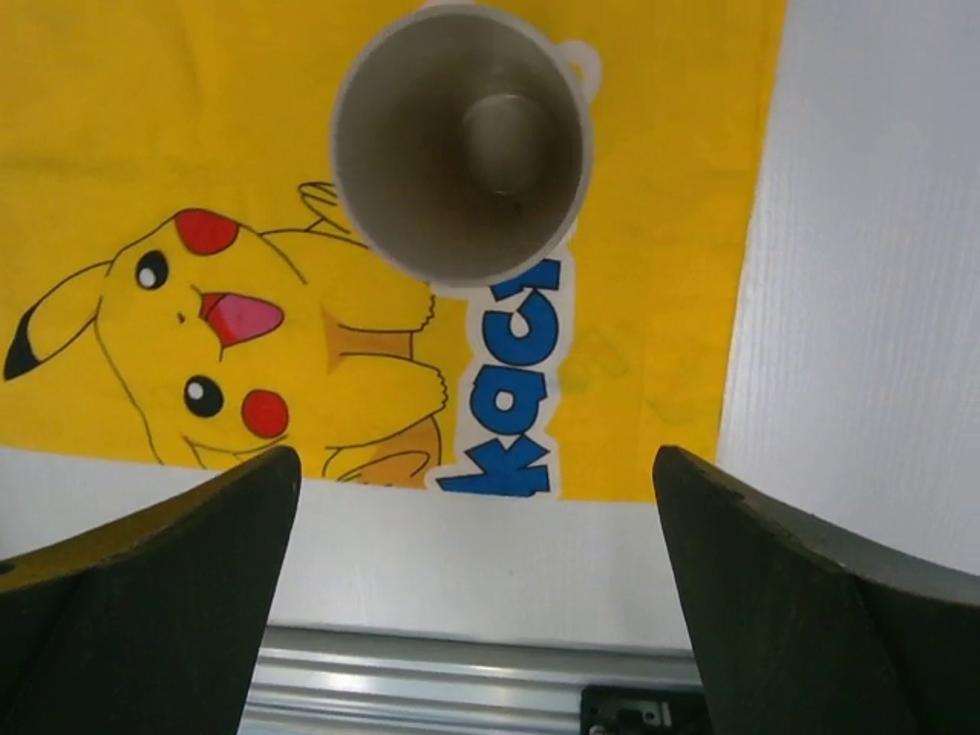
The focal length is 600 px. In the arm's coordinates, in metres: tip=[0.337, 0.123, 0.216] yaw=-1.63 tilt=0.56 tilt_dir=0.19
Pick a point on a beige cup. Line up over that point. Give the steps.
Beige cup: at (461, 130)
Spot straight below the gripper: (534, 294)
Gap right in the picture ≈ -0.039 m
Gap up in the picture ≈ 0.086 m
Picture right, in the arm's axes = (cos(yaw), sin(yaw)) = (cos(-1.63), sin(-1.63)) = (-0.059, -0.998)
Picture up, in the arm's axes = (-sin(yaw), cos(yaw)) = (0.998, -0.059)
Move = gap right × picture right + gap up × picture up = -0.039 × (-0.059, -0.998) + 0.086 × (0.998, -0.059) = (0.088, 0.034) m
Goal = tip + move = (0.337, 0.123) + (0.088, 0.034) = (0.425, 0.157) m
Length of the move = √(0.088² + 0.034²) = 0.094 m
Lined up before the move (within 0.02 m)? 0.094 ≥ 0.02, so no
